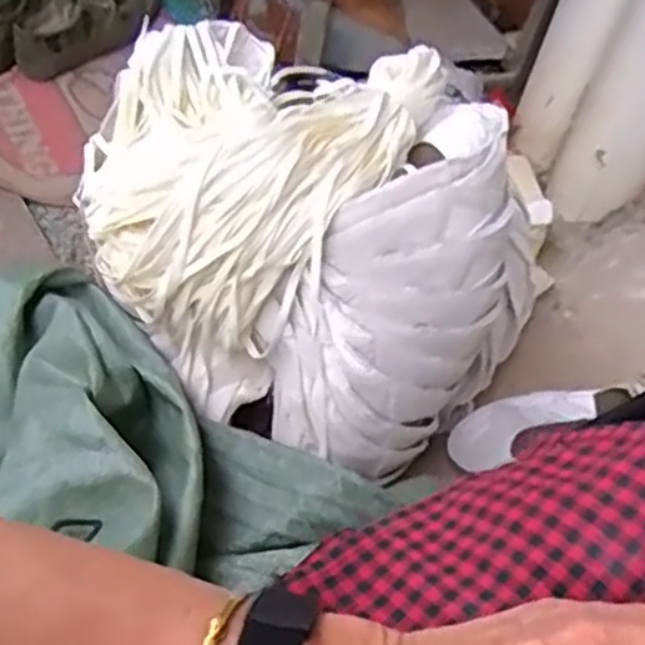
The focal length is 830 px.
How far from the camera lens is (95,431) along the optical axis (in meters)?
0.67

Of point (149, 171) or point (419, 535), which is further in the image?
point (149, 171)

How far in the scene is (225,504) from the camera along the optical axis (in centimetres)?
76.8

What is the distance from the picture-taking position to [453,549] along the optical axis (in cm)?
36.0

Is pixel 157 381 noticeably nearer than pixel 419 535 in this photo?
No

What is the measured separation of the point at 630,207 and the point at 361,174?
46.5cm

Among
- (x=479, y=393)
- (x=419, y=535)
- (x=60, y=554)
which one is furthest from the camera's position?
(x=479, y=393)

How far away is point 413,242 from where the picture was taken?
28.60 inches

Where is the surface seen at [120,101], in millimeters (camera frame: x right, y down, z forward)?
(-189, -198, 792)

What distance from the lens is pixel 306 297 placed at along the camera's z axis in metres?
0.75

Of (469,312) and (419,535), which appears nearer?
(419,535)

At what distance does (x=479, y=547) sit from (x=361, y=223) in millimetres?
432

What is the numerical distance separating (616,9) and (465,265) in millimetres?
474

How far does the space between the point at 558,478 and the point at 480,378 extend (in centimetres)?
51.8

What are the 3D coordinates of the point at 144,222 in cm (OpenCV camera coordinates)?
(-15.9, -8.5, 74.2)

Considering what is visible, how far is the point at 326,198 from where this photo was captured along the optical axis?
29.61 inches

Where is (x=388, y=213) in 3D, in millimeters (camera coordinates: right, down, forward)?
(53, -87, 741)

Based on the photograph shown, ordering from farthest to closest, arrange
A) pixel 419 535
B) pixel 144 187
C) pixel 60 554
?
pixel 144 187 → pixel 419 535 → pixel 60 554

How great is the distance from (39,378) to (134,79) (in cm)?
28.5

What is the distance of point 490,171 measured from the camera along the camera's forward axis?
0.74 metres

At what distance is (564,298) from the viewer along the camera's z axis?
102.9 centimetres

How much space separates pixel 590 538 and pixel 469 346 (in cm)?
43.1

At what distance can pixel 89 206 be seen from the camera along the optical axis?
753 millimetres
